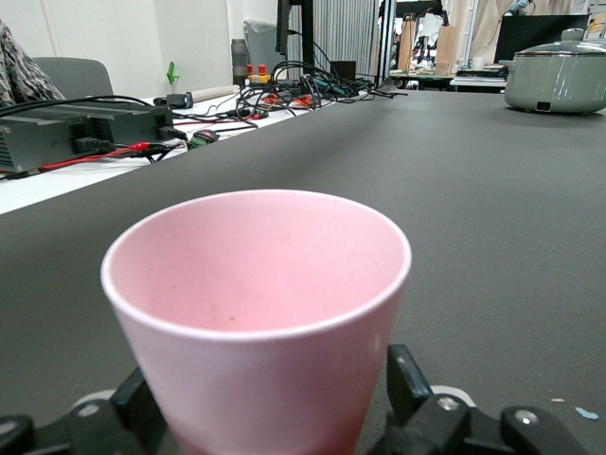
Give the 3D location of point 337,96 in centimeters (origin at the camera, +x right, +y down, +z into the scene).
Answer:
(10.6, -45.8, 124.0)

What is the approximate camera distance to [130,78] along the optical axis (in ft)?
7.760

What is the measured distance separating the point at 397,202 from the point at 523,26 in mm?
2947

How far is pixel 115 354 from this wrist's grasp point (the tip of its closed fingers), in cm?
8.0

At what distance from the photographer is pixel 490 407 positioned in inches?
5.76

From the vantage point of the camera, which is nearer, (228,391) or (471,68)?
(228,391)

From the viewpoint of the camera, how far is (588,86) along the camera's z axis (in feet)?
2.819

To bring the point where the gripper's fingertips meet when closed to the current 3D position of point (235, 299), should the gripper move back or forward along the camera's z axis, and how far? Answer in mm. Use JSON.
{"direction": "back", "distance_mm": 25}

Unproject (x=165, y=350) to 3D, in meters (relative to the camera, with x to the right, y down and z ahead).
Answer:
(-0.027, 0.023, 0.071)

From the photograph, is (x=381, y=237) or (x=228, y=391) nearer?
(x=228, y=391)

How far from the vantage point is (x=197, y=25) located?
2.425 m

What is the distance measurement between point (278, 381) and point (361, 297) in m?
0.054

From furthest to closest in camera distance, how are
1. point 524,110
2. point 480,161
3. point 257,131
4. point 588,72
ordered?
point 524,110 > point 588,72 > point 257,131 > point 480,161

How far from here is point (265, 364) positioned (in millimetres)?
69

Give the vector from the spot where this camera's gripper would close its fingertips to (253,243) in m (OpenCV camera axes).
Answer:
(-0.009, -0.058, -0.031)

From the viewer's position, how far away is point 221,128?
2.442 feet

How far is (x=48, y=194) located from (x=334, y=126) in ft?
1.673

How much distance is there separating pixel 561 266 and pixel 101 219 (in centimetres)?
35.9

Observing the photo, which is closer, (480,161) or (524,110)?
(480,161)

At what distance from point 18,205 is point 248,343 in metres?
0.403

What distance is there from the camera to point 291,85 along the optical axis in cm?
122.0

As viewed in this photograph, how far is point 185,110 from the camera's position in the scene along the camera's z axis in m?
1.004

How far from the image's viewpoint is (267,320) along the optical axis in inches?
5.75

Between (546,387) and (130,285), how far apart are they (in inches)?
6.63

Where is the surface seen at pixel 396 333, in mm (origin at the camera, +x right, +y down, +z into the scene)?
(46, 52, 186)

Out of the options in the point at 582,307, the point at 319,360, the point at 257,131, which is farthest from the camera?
the point at 257,131

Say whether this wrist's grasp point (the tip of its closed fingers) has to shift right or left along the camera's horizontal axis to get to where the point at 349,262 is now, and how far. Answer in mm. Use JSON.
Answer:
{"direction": "right", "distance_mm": 25}
